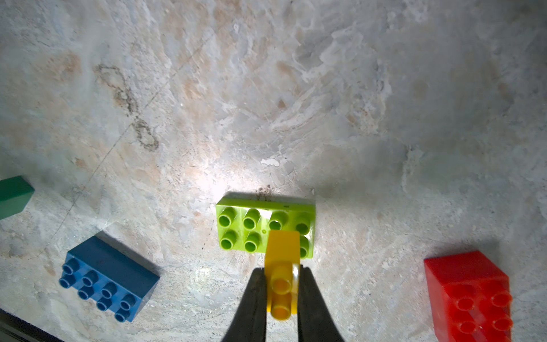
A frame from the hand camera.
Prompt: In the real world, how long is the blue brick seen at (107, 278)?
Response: 2.6 in.

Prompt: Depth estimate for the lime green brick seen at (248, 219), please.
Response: 4.7 in.

